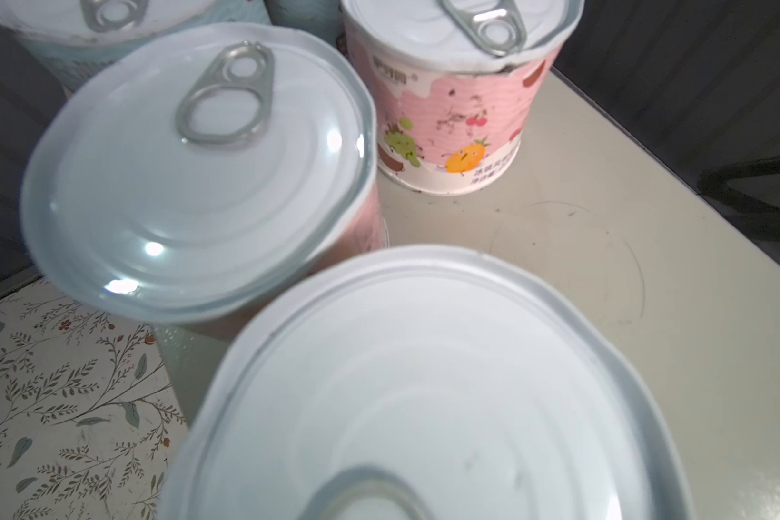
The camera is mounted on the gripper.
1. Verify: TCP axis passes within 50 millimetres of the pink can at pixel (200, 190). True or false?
false
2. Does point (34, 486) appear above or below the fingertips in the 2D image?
below
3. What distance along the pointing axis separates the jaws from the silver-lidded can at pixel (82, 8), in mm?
49
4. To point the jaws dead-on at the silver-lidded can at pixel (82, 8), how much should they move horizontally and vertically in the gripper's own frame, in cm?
9.2 to the left, 10.2 up
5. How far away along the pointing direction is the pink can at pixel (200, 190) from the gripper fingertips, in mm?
6
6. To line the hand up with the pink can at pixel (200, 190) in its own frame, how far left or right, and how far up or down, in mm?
45 to the left, 65 up
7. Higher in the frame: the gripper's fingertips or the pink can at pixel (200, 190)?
the pink can at pixel (200, 190)
